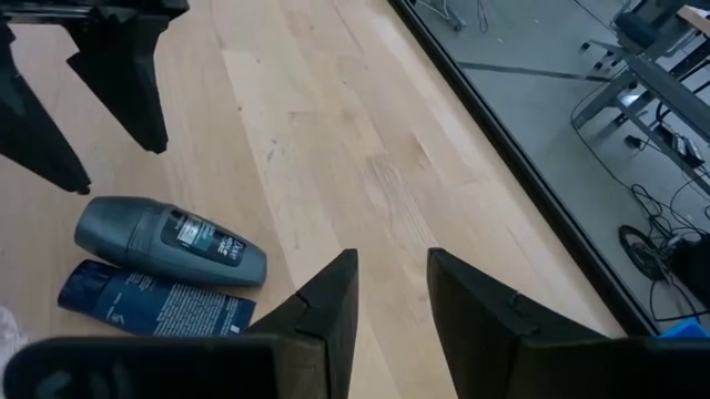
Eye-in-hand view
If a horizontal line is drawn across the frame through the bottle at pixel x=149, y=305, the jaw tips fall above it.
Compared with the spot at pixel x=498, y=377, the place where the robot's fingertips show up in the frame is higher.
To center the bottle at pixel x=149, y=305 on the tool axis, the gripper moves 130 millimetres to the left and 72 millimetres down.
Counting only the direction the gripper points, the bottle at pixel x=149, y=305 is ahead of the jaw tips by 75 millimetres.
